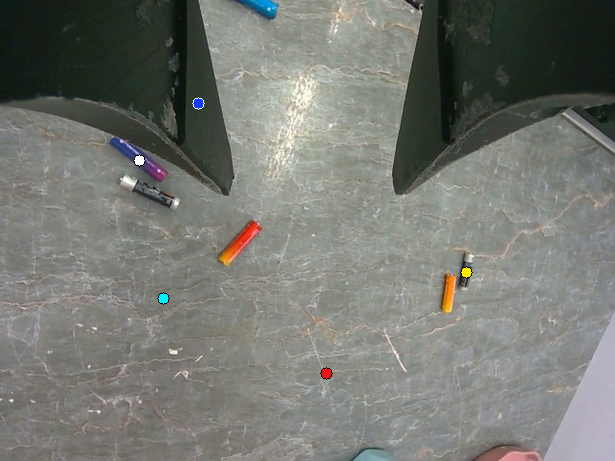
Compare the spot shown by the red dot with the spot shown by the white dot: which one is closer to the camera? the spot shown by the white dot
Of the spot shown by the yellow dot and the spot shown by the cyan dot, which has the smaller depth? the spot shown by the cyan dot
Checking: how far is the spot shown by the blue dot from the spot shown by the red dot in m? approximately 0.333 metres
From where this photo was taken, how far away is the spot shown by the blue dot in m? approximately 0.107 metres
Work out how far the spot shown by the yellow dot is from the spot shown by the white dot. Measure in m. approximately 0.341 metres
